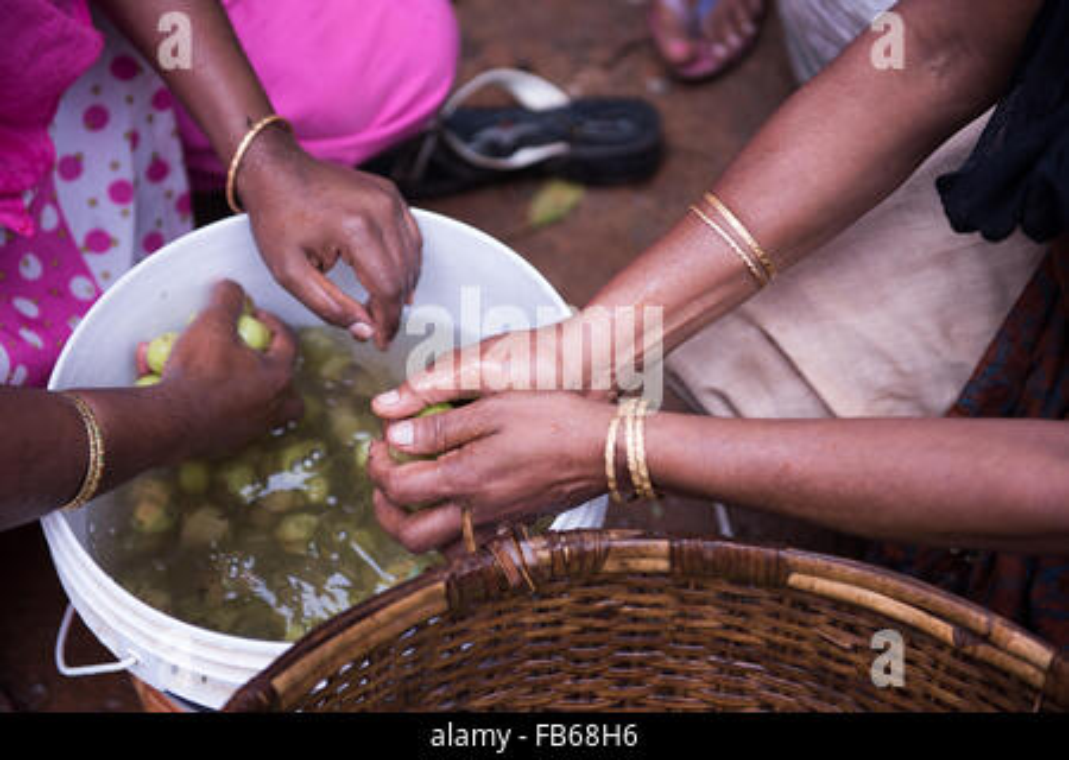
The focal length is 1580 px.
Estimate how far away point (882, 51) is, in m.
0.854
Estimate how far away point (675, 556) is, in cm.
75.6
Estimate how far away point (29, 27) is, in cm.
85.8
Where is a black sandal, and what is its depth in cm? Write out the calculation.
Position in the image: (526, 141)
Edges: (362, 167), (659, 127)
Span in pixels = √((659 - 362)² + (167 - 127)²) = 300 px
Actual span ≈ 24.4 cm
Distance = focal length · actual span / span in pixels = 1580 · 24.4 / 300 = 128.5 cm
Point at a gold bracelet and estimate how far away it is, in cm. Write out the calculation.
Position in the image: (91, 454)
Edges: (77, 395), (86, 502)
Span in pixels = √((86 - 77)² + (502 - 395)²) = 107 px
Actual span ≈ 5.4 cm
Distance = focal length · actual span / span in pixels = 1580 · 5.4 / 107 = 79.7 cm
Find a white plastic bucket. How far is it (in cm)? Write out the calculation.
Position in the image: (165, 312)
Edges: (60, 668), (421, 212)
Span in pixels = √((421 - 60)² + (668 - 212)²) = 582 px
Actual span ≈ 33.2 cm
Distance = focal length · actual span / span in pixels = 1580 · 33.2 / 582 = 90.1 cm
